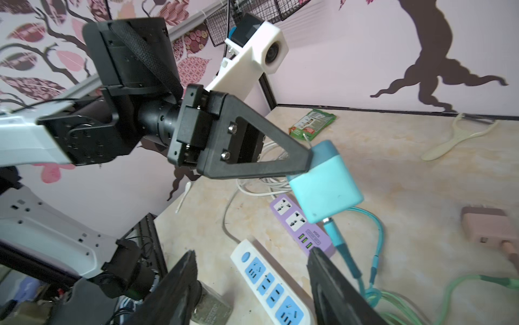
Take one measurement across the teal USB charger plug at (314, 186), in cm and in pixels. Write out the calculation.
Physical size ≈ 3.9 cm
Edge pixels: (296, 197), (347, 168)
Size in the image = √((347 - 296)² + (197 - 168)²) = 59 px
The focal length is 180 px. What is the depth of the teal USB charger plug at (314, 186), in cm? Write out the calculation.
Depth = focal length · physical size / size in the image = 180 · 3.9 / 59 = 11.9 cm
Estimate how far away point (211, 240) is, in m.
0.48
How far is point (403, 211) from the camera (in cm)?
33.2
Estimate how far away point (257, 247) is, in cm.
41.0
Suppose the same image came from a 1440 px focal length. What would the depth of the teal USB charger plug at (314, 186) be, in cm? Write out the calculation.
Depth = focal length · physical size / size in the image = 1440 · 3.9 / 59 = 95.2 cm
